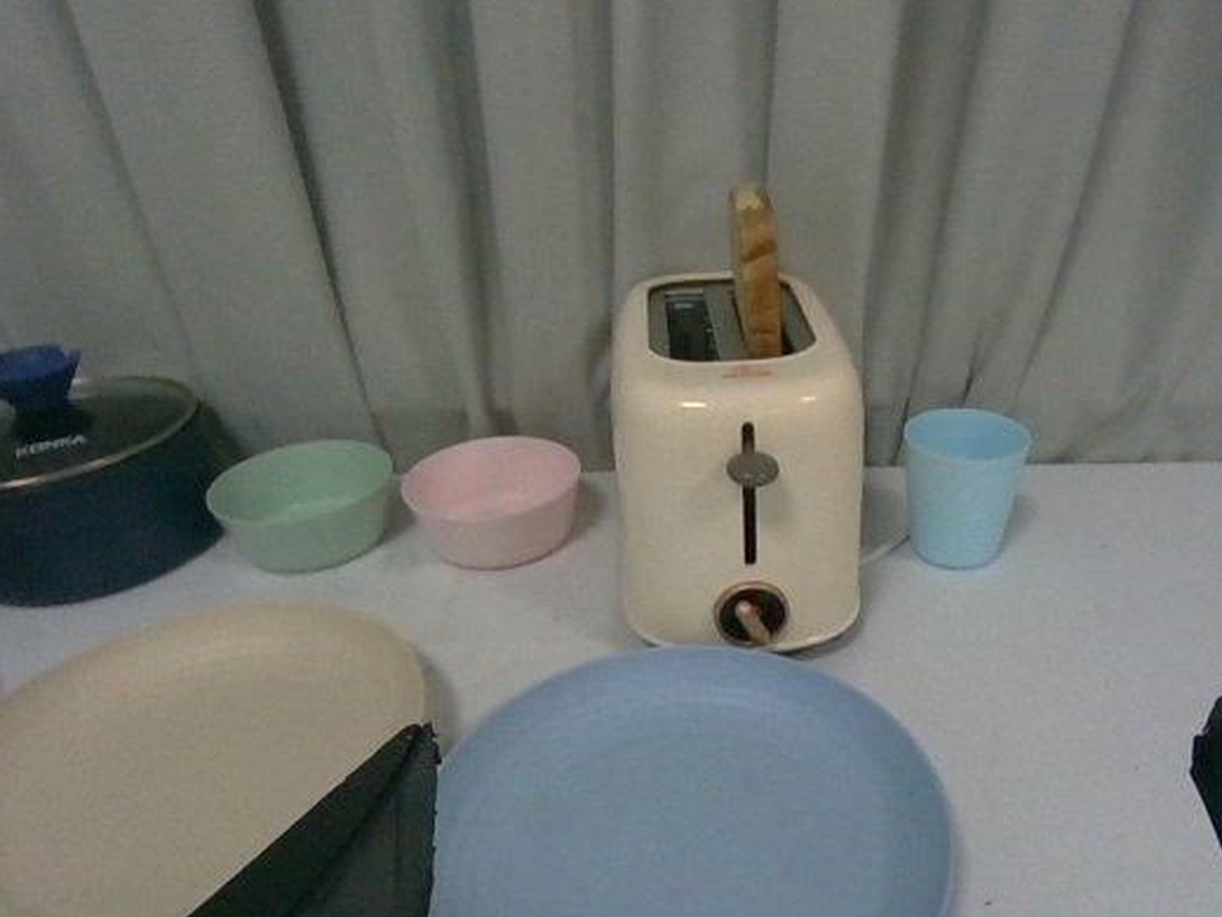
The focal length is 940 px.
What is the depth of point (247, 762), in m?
0.462
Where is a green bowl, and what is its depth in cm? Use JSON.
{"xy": [287, 487], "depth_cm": 67.7}
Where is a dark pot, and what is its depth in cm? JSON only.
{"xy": [78, 487], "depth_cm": 56.4}
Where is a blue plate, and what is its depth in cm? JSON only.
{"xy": [694, 840], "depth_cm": 41.2}
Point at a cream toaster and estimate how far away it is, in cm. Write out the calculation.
Pixel: (736, 445)
Opposite edges: (616, 462), (861, 462)
Span in the image = 861 - 616 = 245 px
Actual span: about 12.4 cm
Depth = focal length * actual span / span in the image = 940 * 12.4 / 245 = 47.6 cm
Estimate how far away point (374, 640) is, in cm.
52.3
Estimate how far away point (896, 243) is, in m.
0.613
